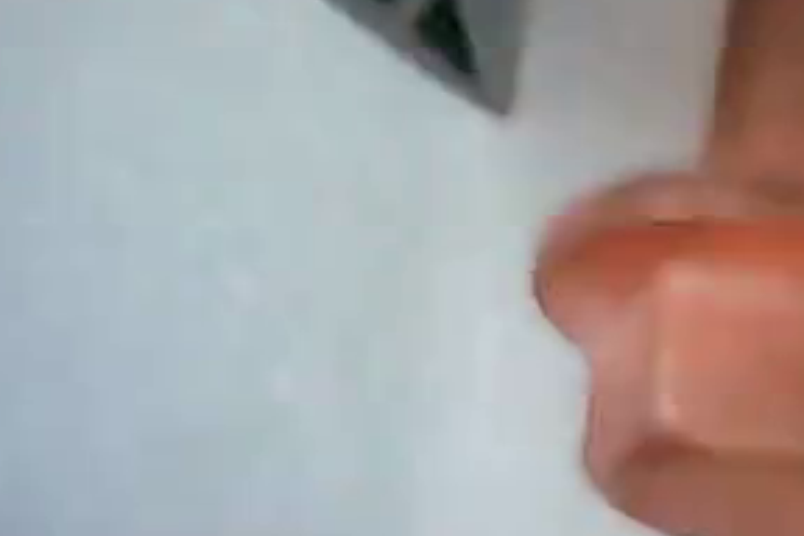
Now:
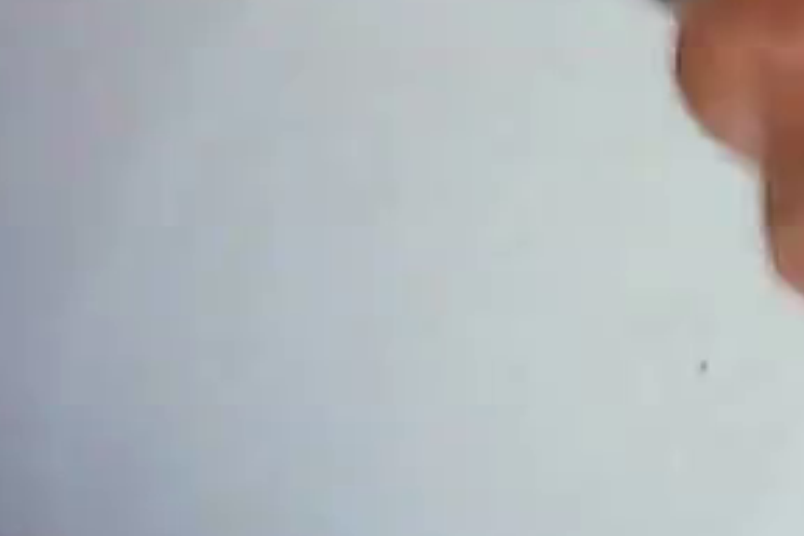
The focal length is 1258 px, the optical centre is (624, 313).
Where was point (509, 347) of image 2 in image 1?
out of view
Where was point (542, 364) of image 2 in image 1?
[39, 530]
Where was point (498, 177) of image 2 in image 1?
out of view
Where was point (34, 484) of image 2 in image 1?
out of view
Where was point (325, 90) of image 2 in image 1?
out of view
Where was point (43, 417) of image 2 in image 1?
out of view
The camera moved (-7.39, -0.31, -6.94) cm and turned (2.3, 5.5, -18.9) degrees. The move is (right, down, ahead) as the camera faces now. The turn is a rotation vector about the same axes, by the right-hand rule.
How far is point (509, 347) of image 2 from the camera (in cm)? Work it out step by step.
Match in image 1: out of view, so can't triangulate
Depth ≈ 20.9 cm
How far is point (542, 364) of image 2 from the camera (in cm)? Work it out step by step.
Match in image 1: (39, 530)
Lens distortion: small
Without the rotation = (39, 530) rotated by (-2.3, -5.5, 18.9) degrees = (-167, 360)
Parallax in x = -167 - 542 = -709 px
Pixels from centre = -167 - 624 = -791 px
Depth = (focal length × move right - pixels from centre × move ahead) / parallax = (1258 × (-7.39) - (-791) × (-6.94)) / (-709) = (-9296.62 - 5489.54) / (-709) = -14786.16 / (-709) = 20.9 cm
